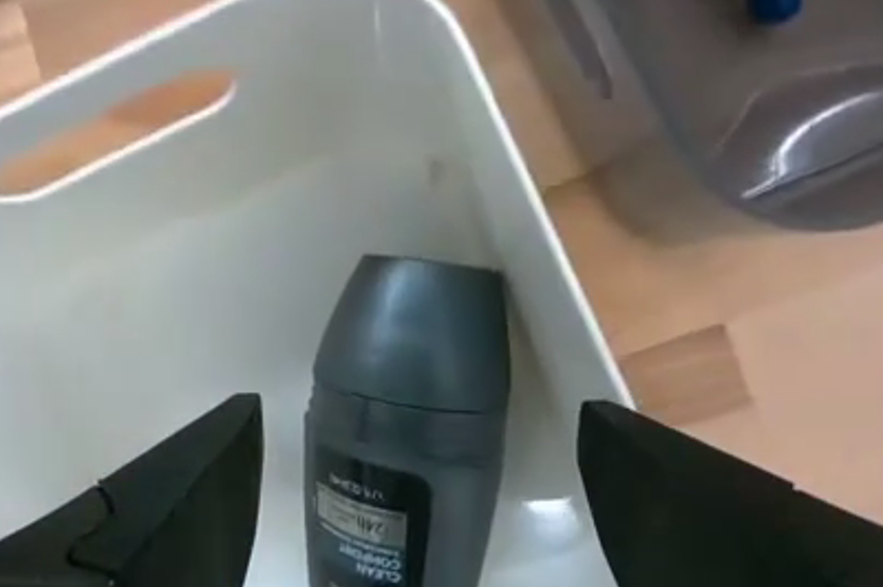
**Question:** Can you tell me whether the dark grey deodorant tube is within 5 cm of the gripper's fingertips in a straight line?
Options: Yes | No
**Answer:** Yes

**Question:** relative to the dark grey deodorant tube, is the white plastic bin near x=34, y=325 left or right in the picture?
Options: right | left
**Answer:** left

